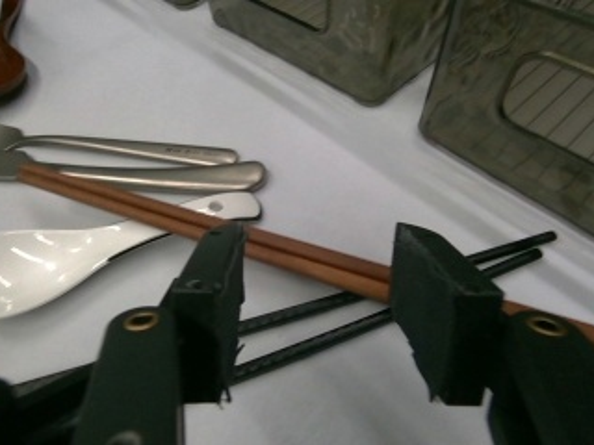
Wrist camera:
For pixel [184, 38] and the black chopsticks seen at [327, 338], which is farther from the camera? I think pixel [184, 38].
For pixel [10, 284] and pixel [130, 95], which is farther from the camera? I think pixel [130, 95].
For the brown chopsticks seen at [303, 254] and pixel [151, 19], which is farther from the camera? I think pixel [151, 19].
For pixel [466, 106] and pixel [418, 128], which is farther from the camera? I think pixel [418, 128].
